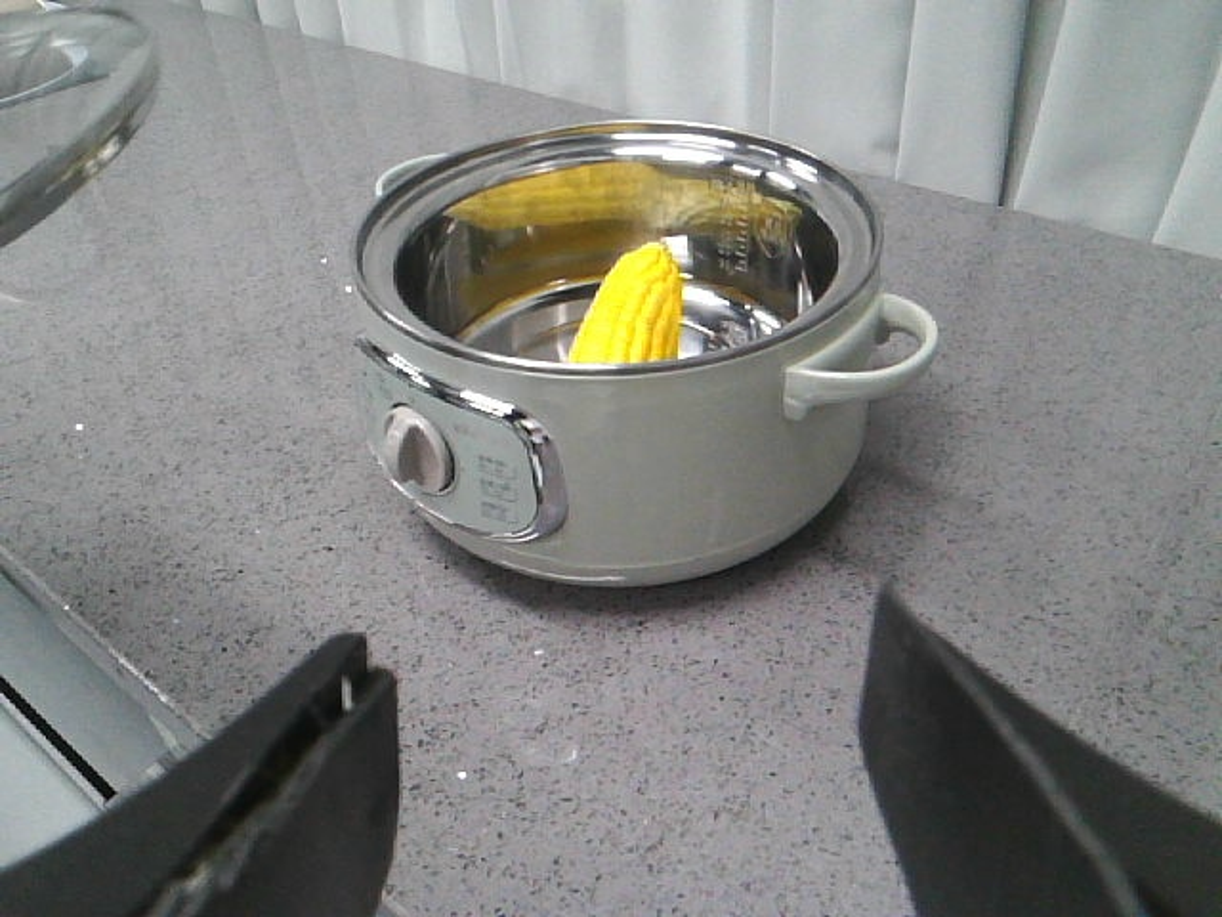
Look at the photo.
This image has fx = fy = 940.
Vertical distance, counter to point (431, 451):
3.6 in
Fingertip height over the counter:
9.2 in
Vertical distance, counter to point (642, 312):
3.7 in
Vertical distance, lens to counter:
13.1 in
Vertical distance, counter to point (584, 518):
2.7 in
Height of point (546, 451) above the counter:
4.0 in
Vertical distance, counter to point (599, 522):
2.5 in
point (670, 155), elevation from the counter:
4.9 in
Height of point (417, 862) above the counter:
0.0 in
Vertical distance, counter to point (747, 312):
2.2 in
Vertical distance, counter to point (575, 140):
5.2 in
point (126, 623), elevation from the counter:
0.0 in
